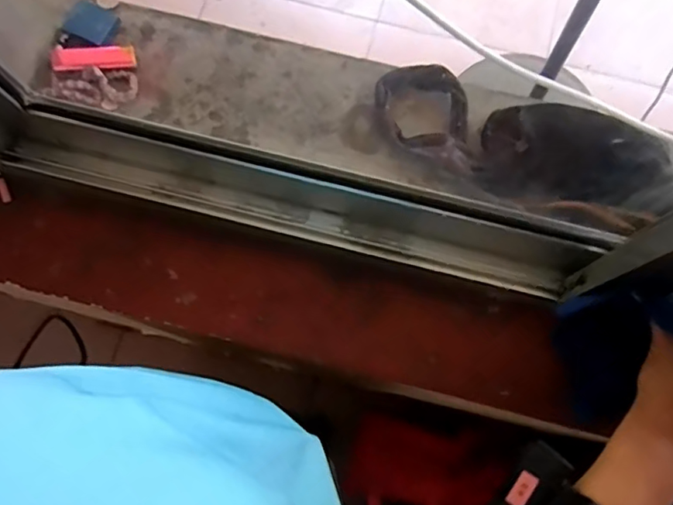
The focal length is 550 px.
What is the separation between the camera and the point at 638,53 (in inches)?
57.72

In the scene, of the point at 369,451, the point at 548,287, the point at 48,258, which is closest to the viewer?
the point at 548,287

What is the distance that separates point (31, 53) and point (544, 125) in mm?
515

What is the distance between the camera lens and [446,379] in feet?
1.668

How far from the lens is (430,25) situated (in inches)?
58.62

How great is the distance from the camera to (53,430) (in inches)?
10.53

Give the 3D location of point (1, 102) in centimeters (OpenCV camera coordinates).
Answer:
(-30.9, -13.8, 53.7)

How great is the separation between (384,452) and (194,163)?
26.80 inches

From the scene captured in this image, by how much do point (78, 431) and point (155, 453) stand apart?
3.7 cm

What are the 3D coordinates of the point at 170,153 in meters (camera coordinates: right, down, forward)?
(-0.164, -0.098, 0.562)

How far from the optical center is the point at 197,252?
1.818ft

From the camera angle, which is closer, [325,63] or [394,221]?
[394,221]

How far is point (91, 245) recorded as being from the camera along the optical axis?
561 millimetres

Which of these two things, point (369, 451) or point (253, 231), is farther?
point (369, 451)

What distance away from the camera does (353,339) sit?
0.507 meters

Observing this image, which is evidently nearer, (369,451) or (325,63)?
(325,63)

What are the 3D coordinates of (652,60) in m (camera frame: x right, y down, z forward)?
(0.865, -0.524, 1.456)

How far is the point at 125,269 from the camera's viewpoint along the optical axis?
55.4cm

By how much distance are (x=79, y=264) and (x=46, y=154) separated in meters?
0.116

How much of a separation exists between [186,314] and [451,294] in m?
0.257

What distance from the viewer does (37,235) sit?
22.02 inches

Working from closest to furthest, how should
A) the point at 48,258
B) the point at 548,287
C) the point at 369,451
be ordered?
1. the point at 548,287
2. the point at 48,258
3. the point at 369,451

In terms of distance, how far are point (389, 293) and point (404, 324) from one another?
3.3 cm
